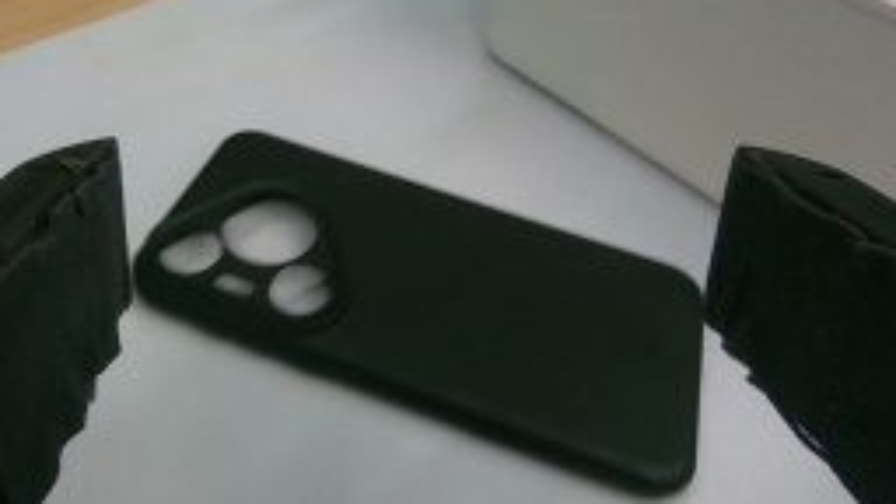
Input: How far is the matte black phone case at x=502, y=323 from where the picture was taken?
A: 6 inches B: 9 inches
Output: B
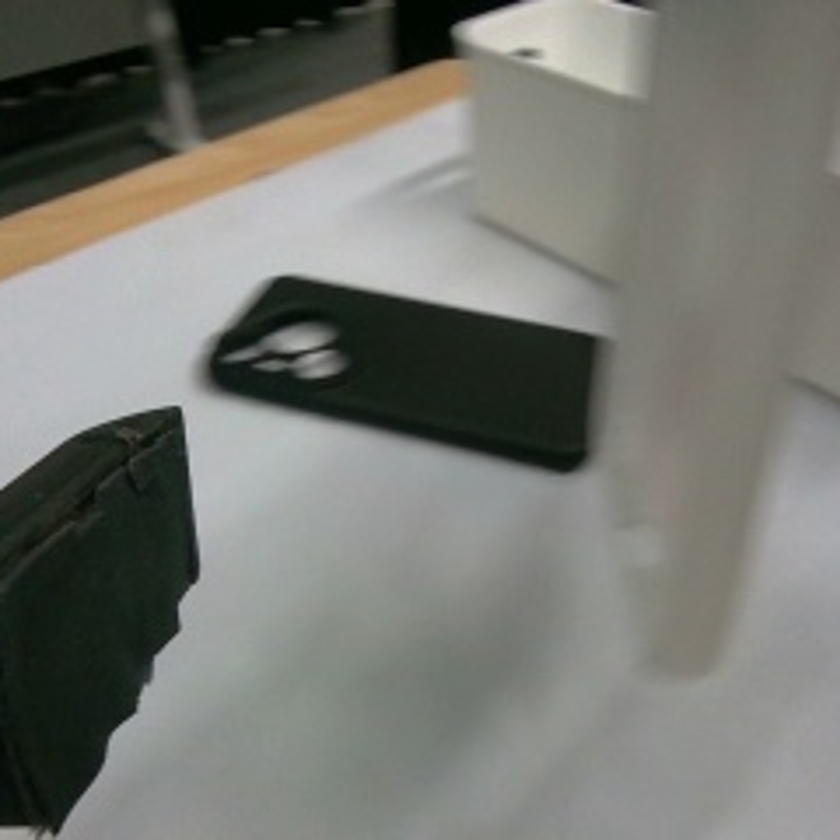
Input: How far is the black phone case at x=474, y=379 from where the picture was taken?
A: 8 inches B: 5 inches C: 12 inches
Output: C
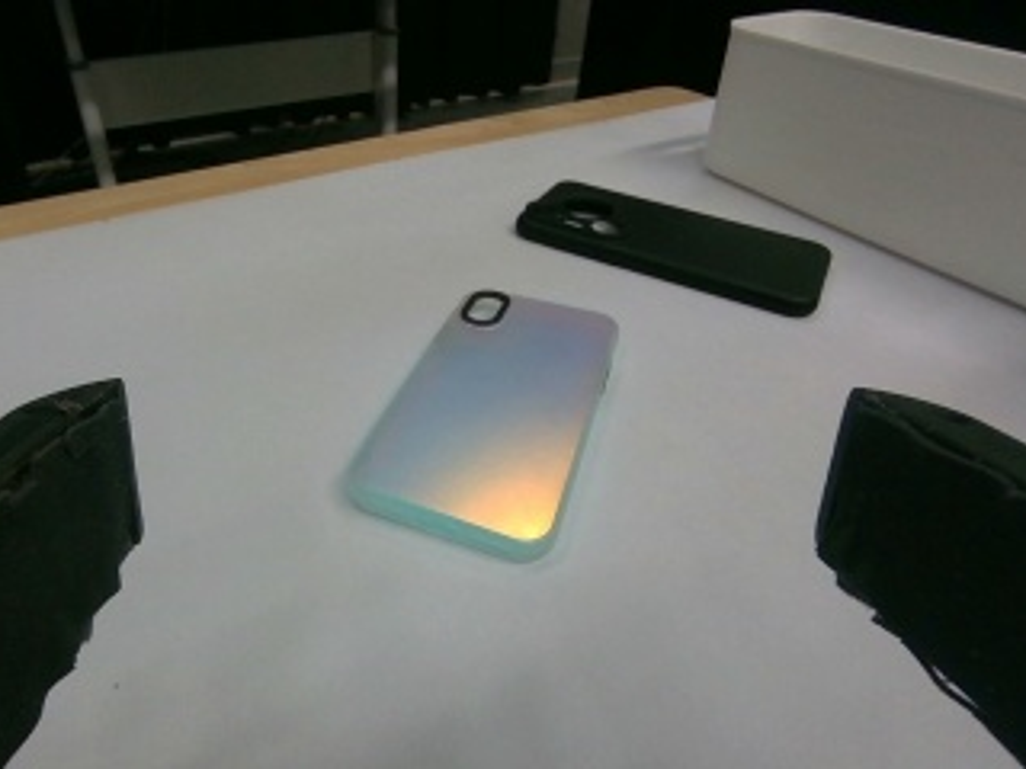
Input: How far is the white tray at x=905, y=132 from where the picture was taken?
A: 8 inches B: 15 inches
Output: B
